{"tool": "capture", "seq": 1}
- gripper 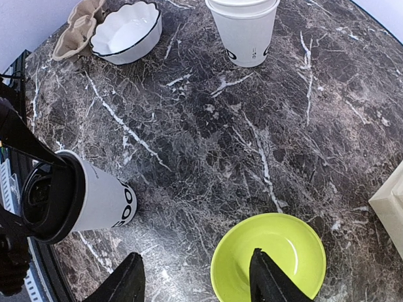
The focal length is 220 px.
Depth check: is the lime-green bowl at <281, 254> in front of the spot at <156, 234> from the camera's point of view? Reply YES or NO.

YES

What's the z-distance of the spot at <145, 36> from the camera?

around 12.3 in

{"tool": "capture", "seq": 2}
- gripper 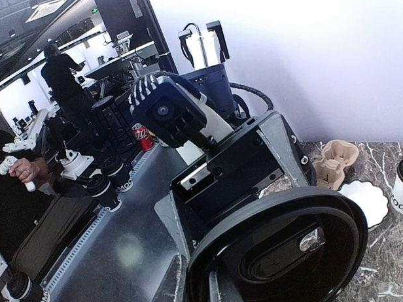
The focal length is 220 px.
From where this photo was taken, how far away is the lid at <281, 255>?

around 4.5 in

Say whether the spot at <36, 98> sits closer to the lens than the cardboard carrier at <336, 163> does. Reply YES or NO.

NO

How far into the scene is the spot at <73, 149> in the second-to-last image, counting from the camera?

around 13.1 in

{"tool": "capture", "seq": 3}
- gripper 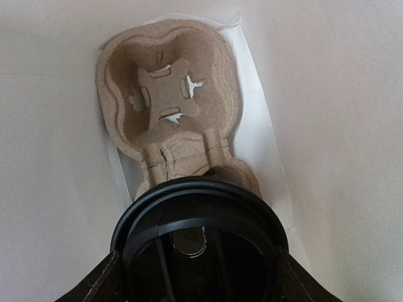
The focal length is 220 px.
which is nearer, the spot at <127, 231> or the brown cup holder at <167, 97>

the spot at <127, 231>

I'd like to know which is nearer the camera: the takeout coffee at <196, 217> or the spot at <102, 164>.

the takeout coffee at <196, 217>

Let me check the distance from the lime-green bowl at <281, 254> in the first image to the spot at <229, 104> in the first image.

around 7.9 in

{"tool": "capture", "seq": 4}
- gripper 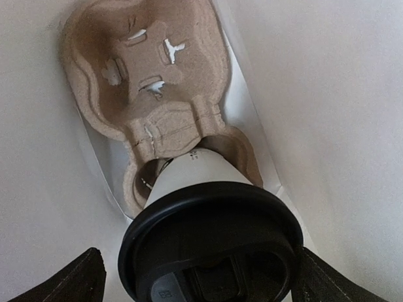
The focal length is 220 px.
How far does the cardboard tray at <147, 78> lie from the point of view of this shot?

around 7.5 in

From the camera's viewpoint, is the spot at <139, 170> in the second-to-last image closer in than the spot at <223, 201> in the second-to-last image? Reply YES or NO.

NO

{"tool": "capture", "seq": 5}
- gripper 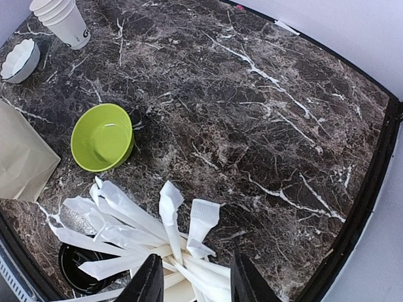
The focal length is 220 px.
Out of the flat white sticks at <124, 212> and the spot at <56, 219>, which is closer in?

the flat white sticks at <124, 212>

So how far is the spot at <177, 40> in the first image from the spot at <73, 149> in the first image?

around 10.1 in

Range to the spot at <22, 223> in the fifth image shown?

around 13.6 in

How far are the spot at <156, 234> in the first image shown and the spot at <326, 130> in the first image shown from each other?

around 10.1 in

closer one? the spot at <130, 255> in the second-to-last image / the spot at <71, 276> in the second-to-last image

the spot at <71, 276> in the second-to-last image

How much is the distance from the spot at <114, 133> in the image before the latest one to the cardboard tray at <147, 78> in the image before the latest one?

around 2.3 in

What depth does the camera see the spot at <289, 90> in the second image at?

around 26.2 in

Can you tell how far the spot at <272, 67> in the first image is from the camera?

around 11.8 in

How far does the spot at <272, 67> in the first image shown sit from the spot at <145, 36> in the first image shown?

around 7.8 in

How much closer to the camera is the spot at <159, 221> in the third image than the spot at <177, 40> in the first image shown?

10.6 in

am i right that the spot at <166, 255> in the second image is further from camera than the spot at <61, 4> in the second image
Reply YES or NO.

NO

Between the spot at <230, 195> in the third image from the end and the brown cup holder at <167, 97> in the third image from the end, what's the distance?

around 5.6 in

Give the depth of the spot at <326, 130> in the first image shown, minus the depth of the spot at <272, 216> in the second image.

7.0 in

